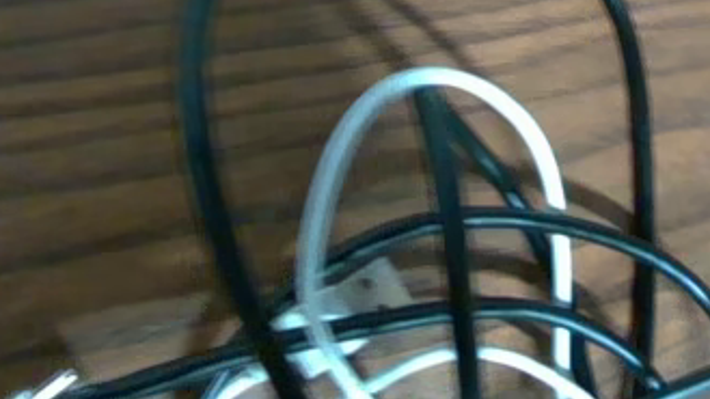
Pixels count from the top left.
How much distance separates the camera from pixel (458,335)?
Roughly 14.7 centimetres from the viewpoint.
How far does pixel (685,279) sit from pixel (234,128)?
11.2 centimetres
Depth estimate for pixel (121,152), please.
Approximately 13.4 centimetres.
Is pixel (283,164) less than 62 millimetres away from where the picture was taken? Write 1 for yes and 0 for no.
0
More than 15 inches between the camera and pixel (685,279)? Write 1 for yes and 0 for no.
0
